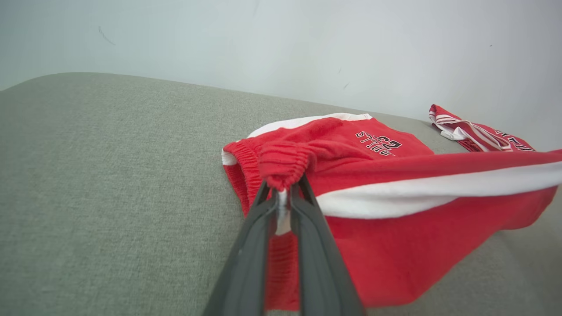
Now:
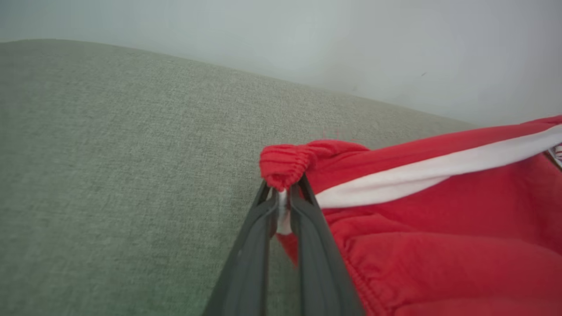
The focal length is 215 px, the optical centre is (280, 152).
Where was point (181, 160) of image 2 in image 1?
[177, 109]
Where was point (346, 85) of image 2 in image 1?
[293, 96]
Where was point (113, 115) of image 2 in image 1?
[144, 96]
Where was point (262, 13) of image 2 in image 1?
[226, 54]
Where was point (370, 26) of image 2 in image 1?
[297, 55]
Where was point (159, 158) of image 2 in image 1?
[167, 109]
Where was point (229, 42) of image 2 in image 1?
[207, 75]
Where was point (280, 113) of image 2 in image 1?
[232, 97]
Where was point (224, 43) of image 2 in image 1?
[204, 75]
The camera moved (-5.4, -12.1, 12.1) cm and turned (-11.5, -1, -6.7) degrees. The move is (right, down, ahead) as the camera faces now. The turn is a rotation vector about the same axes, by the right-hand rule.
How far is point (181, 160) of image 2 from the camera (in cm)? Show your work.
In image 1: (177, 109)
Lens distortion: small
Corrected for the turn = (177, 109) rotated by (11.5, 1, 6.7) degrees = (183, 50)
Disparity in y = 50 − 160 = -110 px
Pixels from centre = 50 − 152 = -102 px
Depth = (focal length × move down − pixels from centre × move ahead) / disparity = (215 × (-12.1) − (-102) × 12.1) / (-110) = (-2601.5 − (-1234.2)) / (-110) = -1367.3 / (-110) = 12.4 cm
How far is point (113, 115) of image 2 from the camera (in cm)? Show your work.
In image 1: (144, 96)
Lens distortion: small
Corrected for the turn = (144, 96) rotated by (11.5, 1, 6.7) degrees = (149, 31)
Disparity in y = 31 − 115 = -84 px
Pixels from centre = 31 − 152 = -121 px
Depth = (focal length × move down − pixels from centre × move ahead) / disparity = (215 × (-12.1) − (-121) × 12.1) / (-84) = (-2601.5 − (-1464.1)) / (-84) = -1137.4 / (-84) = 13.5 cm
